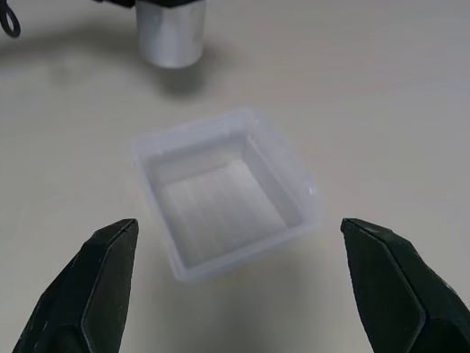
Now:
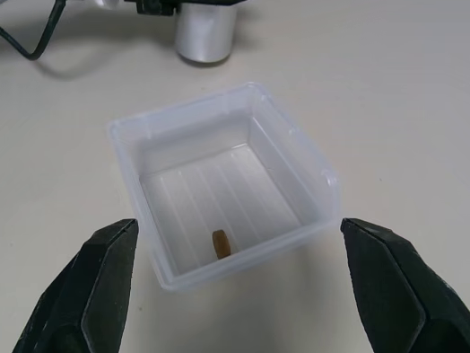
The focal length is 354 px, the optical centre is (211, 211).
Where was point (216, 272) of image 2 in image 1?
[218, 266]
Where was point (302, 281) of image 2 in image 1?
[289, 273]
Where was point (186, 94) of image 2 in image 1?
[188, 115]
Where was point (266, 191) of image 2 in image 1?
[259, 200]
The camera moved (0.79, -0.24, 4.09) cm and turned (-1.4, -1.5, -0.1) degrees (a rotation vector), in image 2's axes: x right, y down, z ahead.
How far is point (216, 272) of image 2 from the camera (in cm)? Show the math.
In image 1: (218, 266)
Lens distortion: small
With the camera's turn undone = (218, 266) rotated by (1.4, 1.5, 0.1) degrees = (227, 257)
Parallax in y = 257 - 272 = -15 px
Pixels from centre = 257 - 211 = 46 px
Depth = (focal length * move down - pixels from centre * move ahead) / parallax = (354 * (-0.24) - 46 * 4.09) / (-15) = (-84.96 - 188.14) / (-15) = -273.1 / (-15) = 18.2 cm
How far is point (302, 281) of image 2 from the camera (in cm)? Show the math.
In image 1: (289, 273)
Lens distortion: small
With the camera's turn undone = (289, 273) rotated by (1.4, 1.5, 0.1) degrees = (298, 265)
Parallax in y = 265 - 281 = -16 px
Pixels from centre = 265 - 211 = 54 px
Depth = (focal length * move down - pixels from centre * move ahead) / parallax = (354 * (-0.24) - 54 * 4.09) / (-16) = (-84.96 - 220.86) / (-16) = -305.82 / (-16) = 19.1 cm
